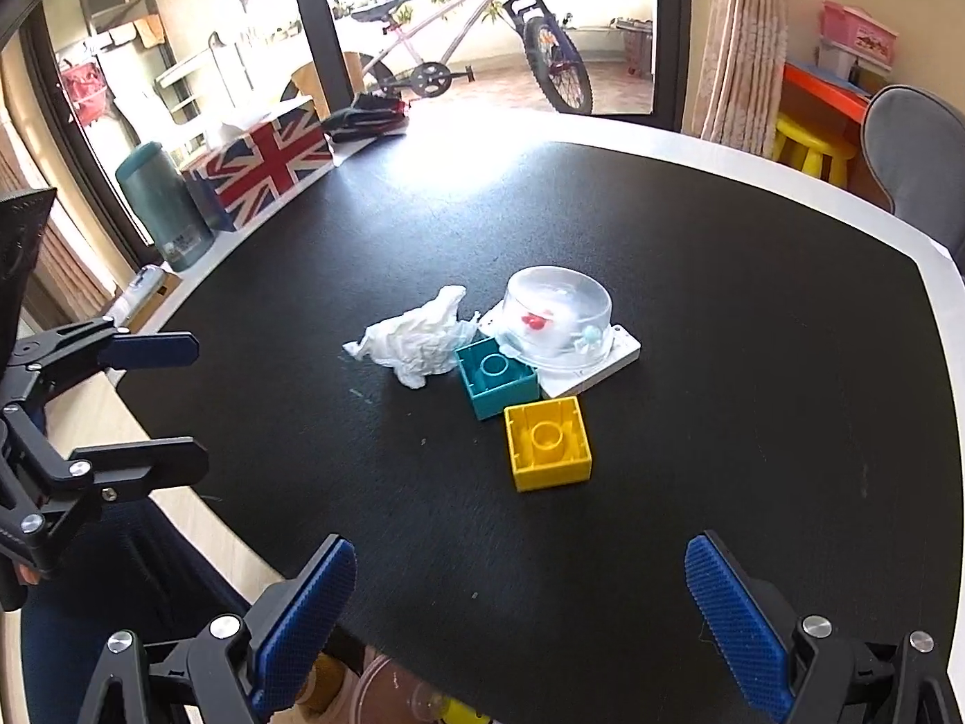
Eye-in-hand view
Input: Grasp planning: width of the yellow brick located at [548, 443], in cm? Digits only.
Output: 3.3
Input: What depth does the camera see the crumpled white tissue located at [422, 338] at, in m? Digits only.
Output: 0.200
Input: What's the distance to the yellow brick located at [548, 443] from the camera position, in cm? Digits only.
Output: 17.9
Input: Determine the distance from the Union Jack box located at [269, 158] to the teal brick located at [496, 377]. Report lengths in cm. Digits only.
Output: 42.0
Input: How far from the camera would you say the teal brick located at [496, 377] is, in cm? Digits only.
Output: 19.4
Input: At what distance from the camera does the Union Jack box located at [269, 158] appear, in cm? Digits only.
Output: 35.3
